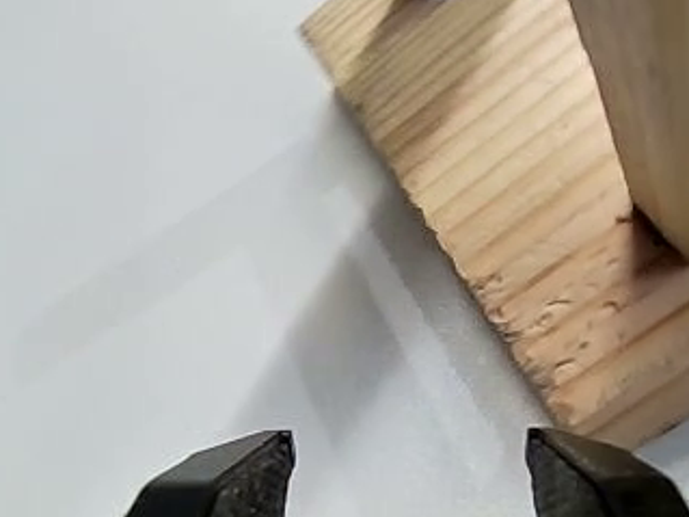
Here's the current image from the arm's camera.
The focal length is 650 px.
Q1. What's the as-the-crow-flies distance from pixel 363,59 to pixel 266,345?
[A] 79 mm
[B] 171 mm
[C] 250 mm
[D] 117 mm
A1. A

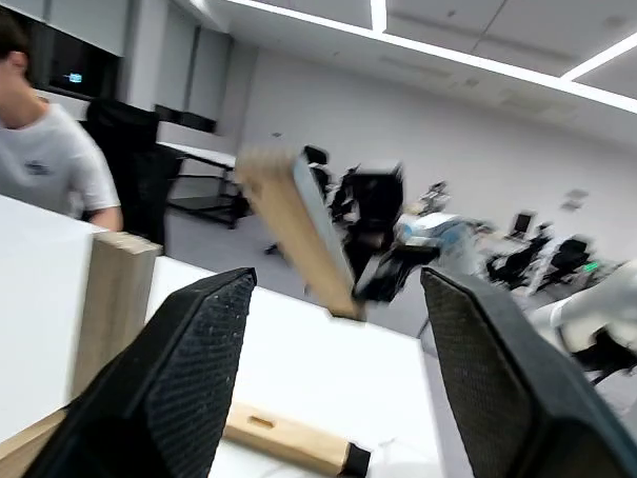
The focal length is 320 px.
Q2. What's the as-the-crow-flies distance from pixel 474,297 to pixel 62,137?
[A] 158 mm
[B] 311 mm
[C] 616 mm
[D] 1218 mm
A2. D

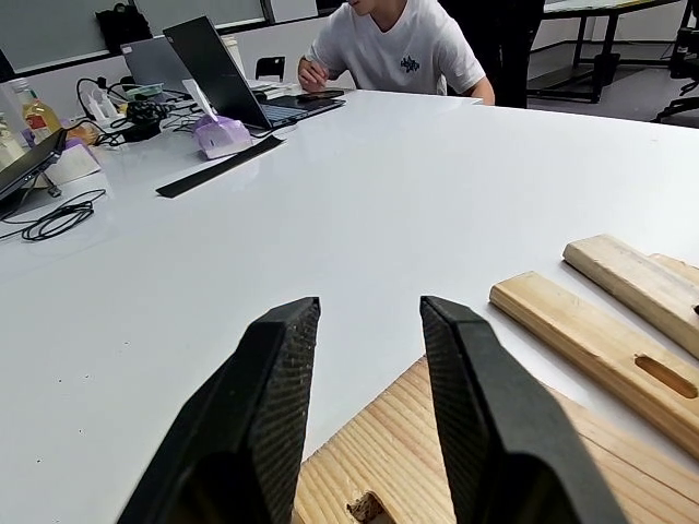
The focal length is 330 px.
Q3. What's the as-the-crow-flies distance from pixel 625,193 to pixel 200,135?
[A] 224 mm
[B] 392 mm
[C] 687 mm
A3. C

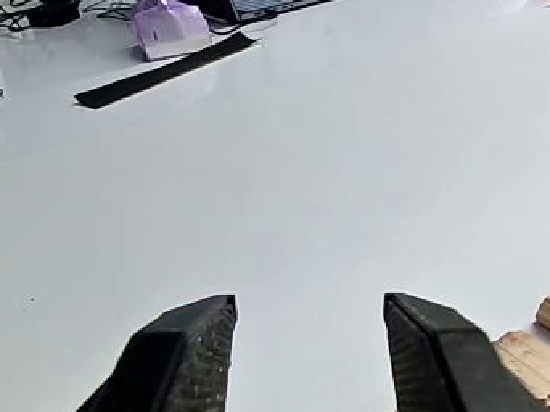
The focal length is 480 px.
Q4. What's the as-the-crow-flies distance from pixel 404,306 to pixel 20,301?
[A] 616 mm
[B] 289 mm
[C] 135 mm
[D] 1316 mm
A4. B

